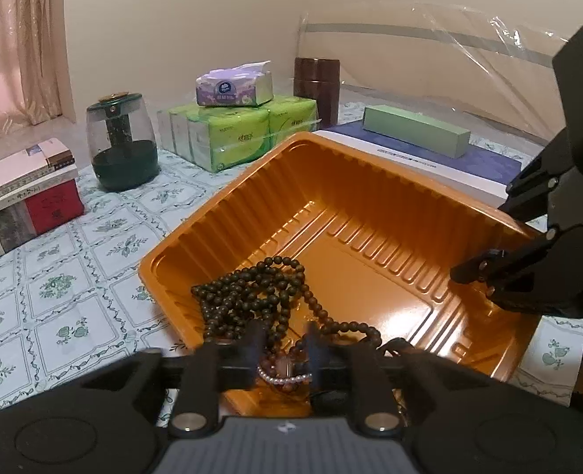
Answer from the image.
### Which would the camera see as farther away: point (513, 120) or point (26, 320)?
point (513, 120)

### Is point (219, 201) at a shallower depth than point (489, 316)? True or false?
false

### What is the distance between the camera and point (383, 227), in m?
0.278

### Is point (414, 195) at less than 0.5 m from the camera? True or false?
true

